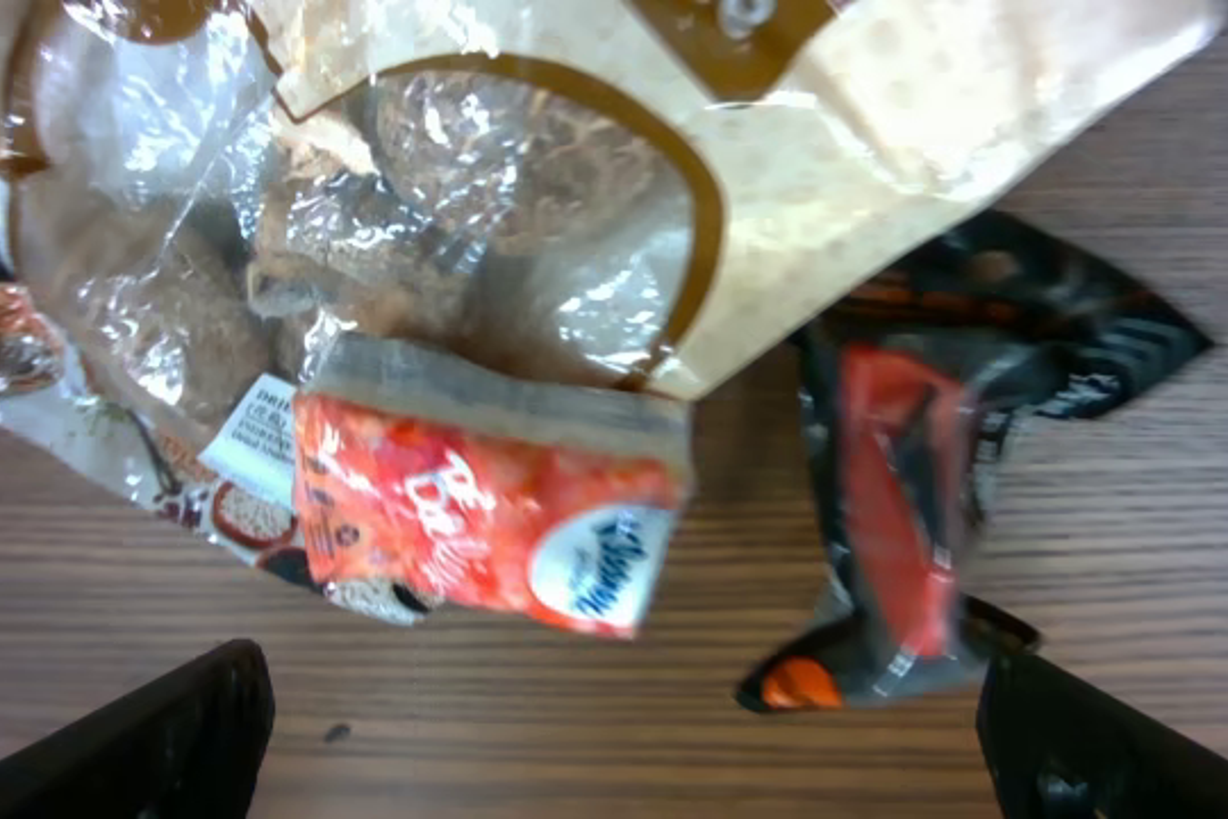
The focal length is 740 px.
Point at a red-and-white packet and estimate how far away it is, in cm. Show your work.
Position in the image: (492, 487)
Edge pixels: (297, 450), (675, 521)
Span in pixels = sqrt((675 - 297)^2 + (521 - 450)^2) = 385 px
True span: about 6.7 cm
Distance = focal length * true span / span in pixels = 740 * 6.7 / 385 = 12.9 cm
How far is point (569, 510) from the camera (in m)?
0.125
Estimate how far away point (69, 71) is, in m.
0.135
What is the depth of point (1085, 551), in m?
0.198
